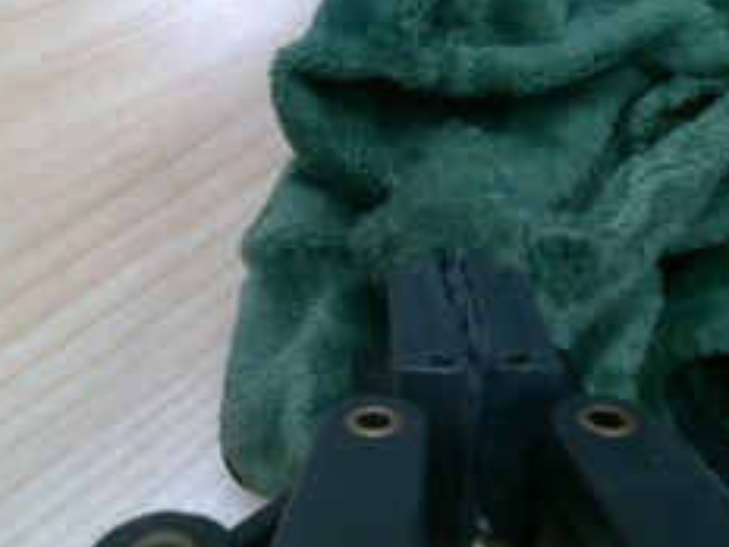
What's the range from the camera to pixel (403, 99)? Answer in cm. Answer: 13.9 cm
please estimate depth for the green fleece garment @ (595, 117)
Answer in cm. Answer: 14.5 cm
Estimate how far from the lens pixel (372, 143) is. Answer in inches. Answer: 5.4 in
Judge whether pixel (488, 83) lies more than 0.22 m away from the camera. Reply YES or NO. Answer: NO
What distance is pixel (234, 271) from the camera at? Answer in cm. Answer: 18.9 cm
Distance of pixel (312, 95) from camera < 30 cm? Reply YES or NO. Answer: YES
